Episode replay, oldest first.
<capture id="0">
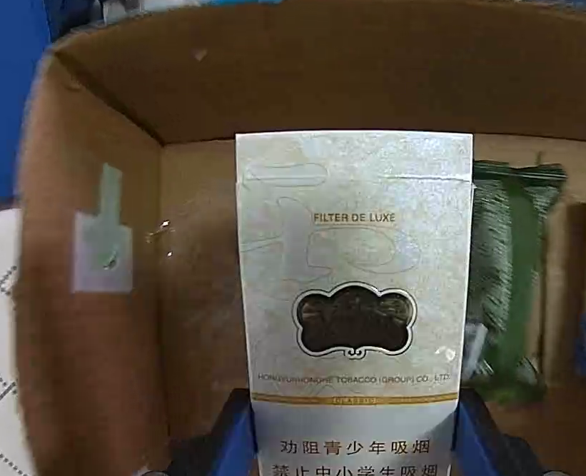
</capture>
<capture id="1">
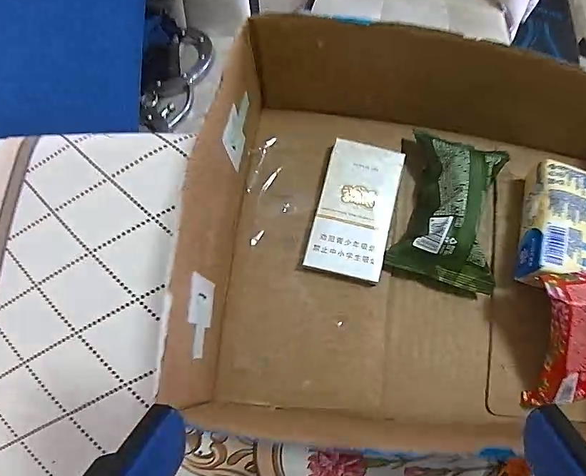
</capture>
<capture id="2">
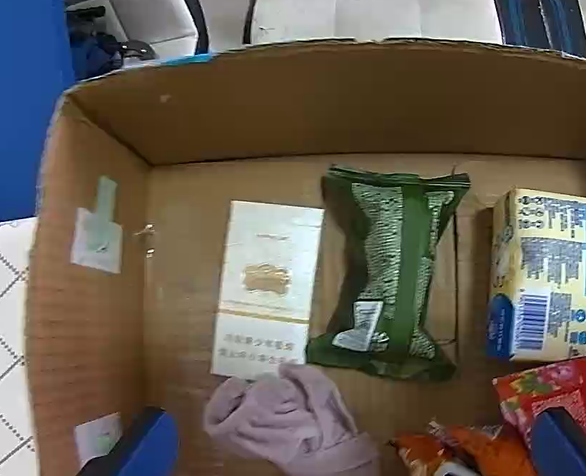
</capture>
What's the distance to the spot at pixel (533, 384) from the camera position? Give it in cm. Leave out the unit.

17.7

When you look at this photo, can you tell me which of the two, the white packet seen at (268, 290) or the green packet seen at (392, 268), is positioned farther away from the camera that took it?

white packet

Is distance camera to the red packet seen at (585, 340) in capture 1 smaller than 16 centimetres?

No.

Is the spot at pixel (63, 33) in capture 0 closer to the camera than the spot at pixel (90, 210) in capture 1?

No.

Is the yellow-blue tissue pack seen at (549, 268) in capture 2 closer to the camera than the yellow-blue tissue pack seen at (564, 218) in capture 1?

Yes.

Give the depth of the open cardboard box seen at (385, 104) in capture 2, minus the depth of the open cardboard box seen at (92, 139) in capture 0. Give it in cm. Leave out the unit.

5.8

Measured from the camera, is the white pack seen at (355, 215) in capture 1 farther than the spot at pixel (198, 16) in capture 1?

No.

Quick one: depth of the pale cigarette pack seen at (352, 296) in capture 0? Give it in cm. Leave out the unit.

9.7

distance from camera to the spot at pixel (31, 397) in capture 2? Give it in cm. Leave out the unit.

16.4

